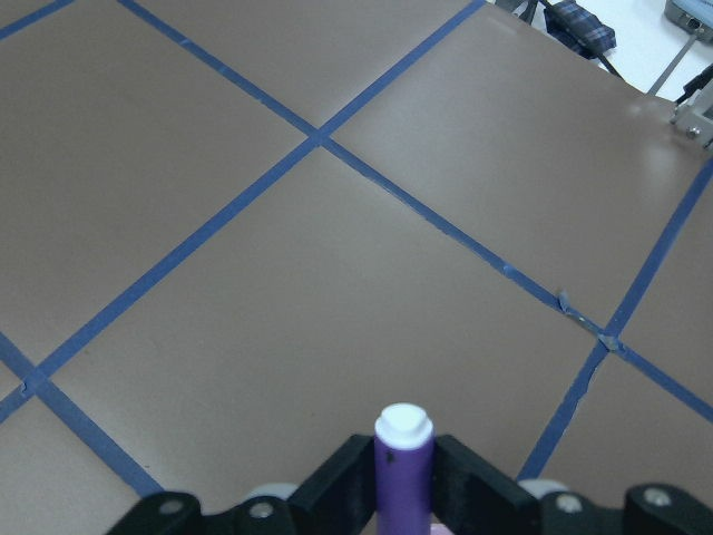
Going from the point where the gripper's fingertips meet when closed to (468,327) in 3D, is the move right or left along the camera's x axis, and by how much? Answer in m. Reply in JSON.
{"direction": "right", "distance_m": 0.057}

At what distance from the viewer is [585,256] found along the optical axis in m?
0.365

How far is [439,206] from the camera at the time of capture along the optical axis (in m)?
0.370

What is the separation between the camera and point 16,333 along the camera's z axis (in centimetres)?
29.3

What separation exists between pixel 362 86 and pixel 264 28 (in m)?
0.100

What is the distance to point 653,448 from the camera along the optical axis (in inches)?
12.12

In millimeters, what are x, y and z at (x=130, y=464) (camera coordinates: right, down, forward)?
(-120, 102, 270)

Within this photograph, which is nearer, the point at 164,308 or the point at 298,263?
the point at 164,308

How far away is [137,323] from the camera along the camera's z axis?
0.305m

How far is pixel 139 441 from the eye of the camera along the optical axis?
0.276 meters

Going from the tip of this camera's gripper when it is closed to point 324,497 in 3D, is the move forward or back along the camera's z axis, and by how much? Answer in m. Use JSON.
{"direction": "back", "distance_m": 0.046}

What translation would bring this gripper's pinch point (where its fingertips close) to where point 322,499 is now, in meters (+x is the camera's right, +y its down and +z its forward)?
(-0.021, -0.007, -0.047)

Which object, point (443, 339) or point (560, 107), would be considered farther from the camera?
point (560, 107)

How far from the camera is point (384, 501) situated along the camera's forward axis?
0.139 meters

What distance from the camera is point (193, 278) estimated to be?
322 millimetres

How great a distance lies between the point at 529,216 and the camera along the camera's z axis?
376 mm

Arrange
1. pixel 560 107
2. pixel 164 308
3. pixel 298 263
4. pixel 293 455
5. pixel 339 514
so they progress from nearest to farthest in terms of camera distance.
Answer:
pixel 339 514, pixel 293 455, pixel 164 308, pixel 298 263, pixel 560 107

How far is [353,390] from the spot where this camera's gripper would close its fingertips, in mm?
143

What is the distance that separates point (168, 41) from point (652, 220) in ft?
1.313

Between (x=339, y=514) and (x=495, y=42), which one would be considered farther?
(x=495, y=42)

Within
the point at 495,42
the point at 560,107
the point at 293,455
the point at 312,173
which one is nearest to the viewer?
the point at 293,455

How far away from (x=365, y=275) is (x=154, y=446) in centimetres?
15.8

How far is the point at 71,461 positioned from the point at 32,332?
0.259ft

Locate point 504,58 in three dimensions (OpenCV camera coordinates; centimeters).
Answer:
(12.6, -18.4, 45.1)

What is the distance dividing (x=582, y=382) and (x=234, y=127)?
0.295 m

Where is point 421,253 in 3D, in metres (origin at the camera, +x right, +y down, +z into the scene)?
(0.042, -0.011, 0.350)

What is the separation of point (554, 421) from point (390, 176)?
19.7cm
